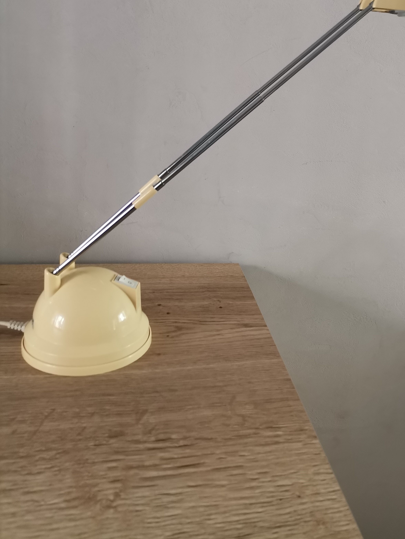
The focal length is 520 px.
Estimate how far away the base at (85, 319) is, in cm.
51.3
